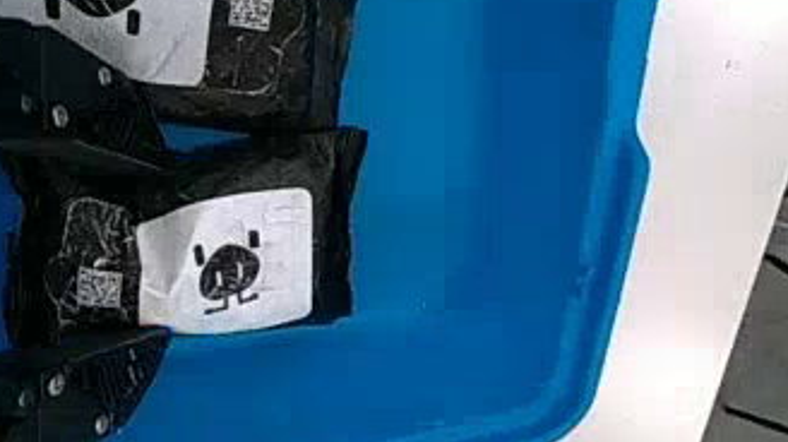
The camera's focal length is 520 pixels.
Tell me if the white label at (227,248) would slide into a 0.072 metres opening without touching the sides. (yes/no)

yes

